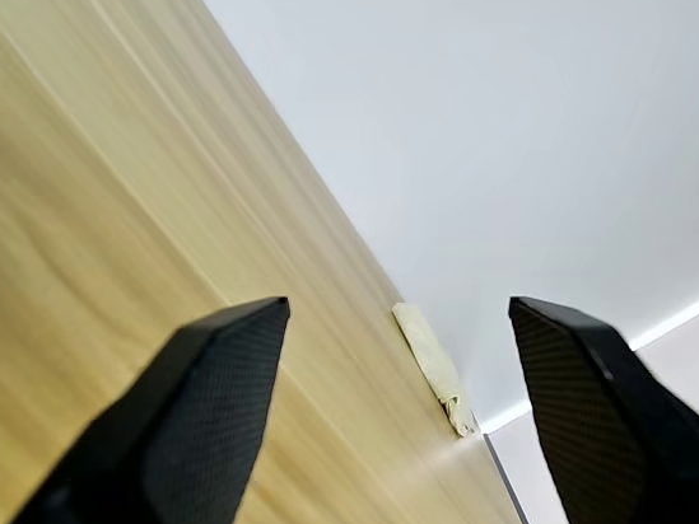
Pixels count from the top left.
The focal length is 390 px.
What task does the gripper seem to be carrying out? It seems to be approaching a small folded item lying by the wall, perhaps to pick it up.
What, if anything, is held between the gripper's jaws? Nothing
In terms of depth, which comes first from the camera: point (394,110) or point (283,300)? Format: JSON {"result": "point (283,300)"}
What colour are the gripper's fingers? Black
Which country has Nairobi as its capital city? Nairobi is the capital city of Kenya.
